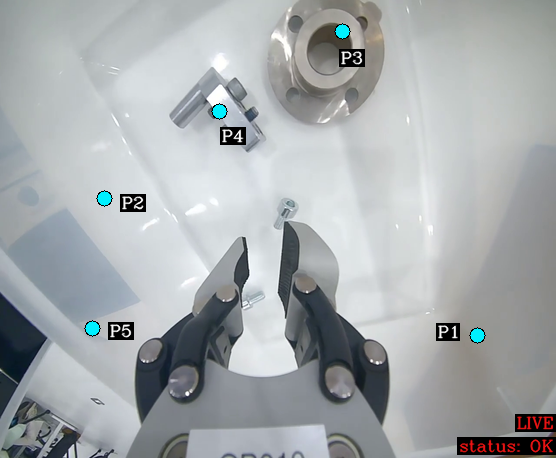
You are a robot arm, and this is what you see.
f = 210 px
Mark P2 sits 16 centimeters from the camera.
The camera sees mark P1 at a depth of 19 centimeters.
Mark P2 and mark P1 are 36 centimeters apart.
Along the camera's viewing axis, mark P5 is 25 centimeters out.
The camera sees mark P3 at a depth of 8 centimeters.
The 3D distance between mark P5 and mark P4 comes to 30 centimeters.
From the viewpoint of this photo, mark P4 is 10 centimeters away.
